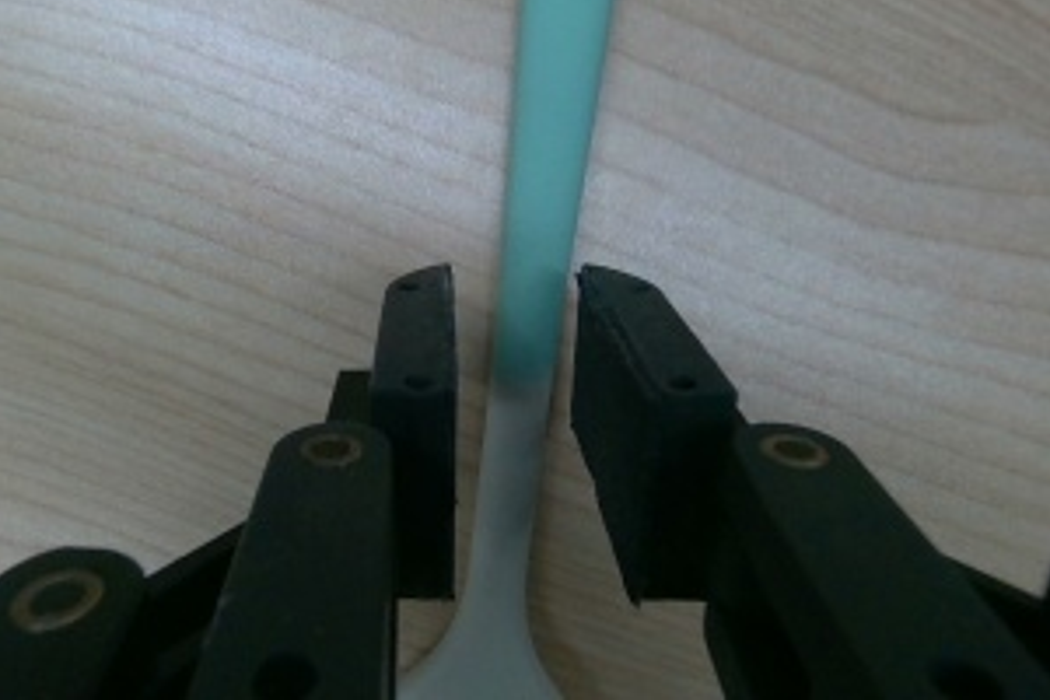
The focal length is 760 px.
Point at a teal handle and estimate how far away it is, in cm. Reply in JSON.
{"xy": [540, 236], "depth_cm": 10.9}
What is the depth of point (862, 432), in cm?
12.1
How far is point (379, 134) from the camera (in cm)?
12.1
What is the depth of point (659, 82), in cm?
12.1
